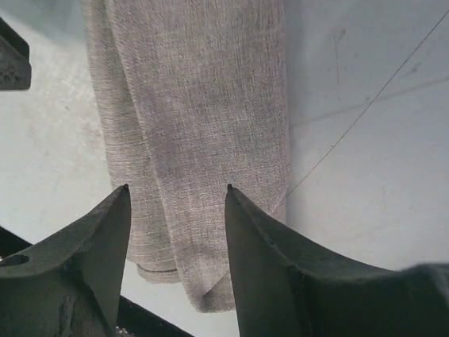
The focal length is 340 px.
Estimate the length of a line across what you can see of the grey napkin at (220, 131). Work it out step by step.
Physical size ≈ 9.4 cm
Endpoints: (105, 140), (287, 126)
Apparent size = √((287 − 105)² + (140 − 126)²) = 183 px
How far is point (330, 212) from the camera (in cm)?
20.0
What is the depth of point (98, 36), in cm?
16.1
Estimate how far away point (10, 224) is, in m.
0.24
